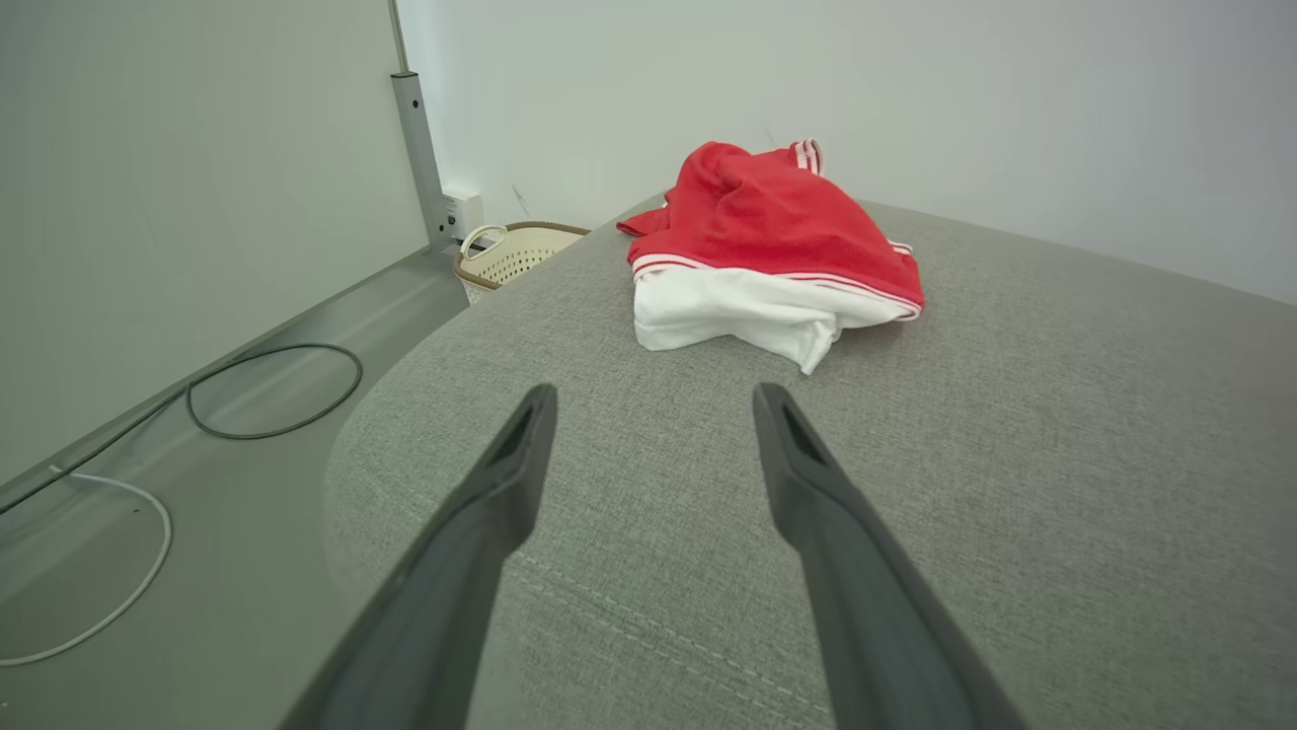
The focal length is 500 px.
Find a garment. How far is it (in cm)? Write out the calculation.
Position in the image: (765, 228)
Edges: (633, 278), (885, 238)
Size in pixels = √((885 − 633)² + (278 − 238)²) = 255 px
Actual size ≈ 14.7 cm
Depth = focal length × actual size ÷ size in pixels = 500 × 14.7 ÷ 255 = 28.8 cm
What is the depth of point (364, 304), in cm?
88.3
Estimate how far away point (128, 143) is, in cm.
52.6
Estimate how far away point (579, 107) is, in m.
0.777
